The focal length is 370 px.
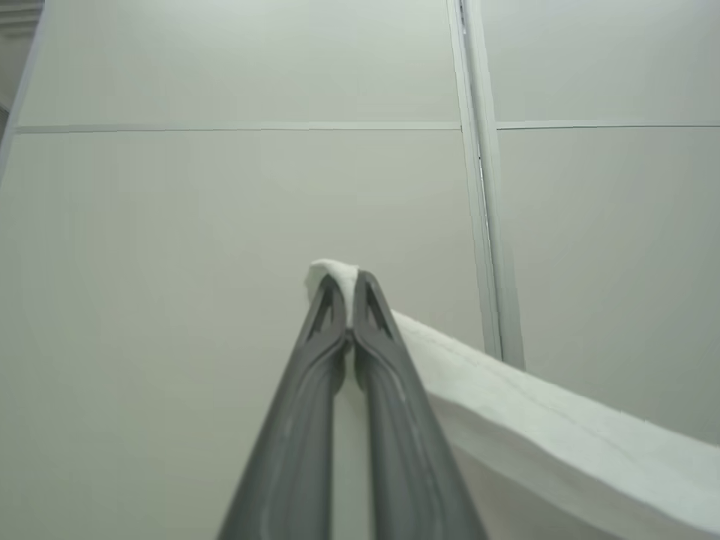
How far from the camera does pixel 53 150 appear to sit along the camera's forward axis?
0.751 metres

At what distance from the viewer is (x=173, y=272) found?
0.703 m

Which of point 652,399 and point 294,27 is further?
point 294,27

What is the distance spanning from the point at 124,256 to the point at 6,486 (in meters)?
0.447

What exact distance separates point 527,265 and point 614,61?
573mm

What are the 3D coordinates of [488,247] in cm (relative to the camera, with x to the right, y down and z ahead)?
(26.1, -4.5, 74.9)

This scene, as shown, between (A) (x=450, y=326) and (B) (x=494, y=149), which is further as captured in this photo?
(B) (x=494, y=149)

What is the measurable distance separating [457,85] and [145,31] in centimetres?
75.3

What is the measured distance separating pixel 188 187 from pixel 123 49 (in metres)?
0.409

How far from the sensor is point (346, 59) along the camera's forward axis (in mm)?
844

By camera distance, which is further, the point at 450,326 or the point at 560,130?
the point at 560,130

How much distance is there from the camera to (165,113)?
78.5 cm

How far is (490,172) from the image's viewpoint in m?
0.778

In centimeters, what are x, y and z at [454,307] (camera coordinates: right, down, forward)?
(18.1, 7.3, 71.4)

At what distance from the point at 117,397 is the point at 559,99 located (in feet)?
3.596

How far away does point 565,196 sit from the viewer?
76.9 cm

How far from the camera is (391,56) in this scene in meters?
0.850

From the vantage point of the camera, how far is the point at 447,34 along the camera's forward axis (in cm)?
86.7

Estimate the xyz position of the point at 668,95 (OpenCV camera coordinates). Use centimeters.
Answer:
(72.4, -40.9, 82.6)

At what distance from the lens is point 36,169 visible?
74.0cm

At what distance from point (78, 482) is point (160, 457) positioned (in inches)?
5.83
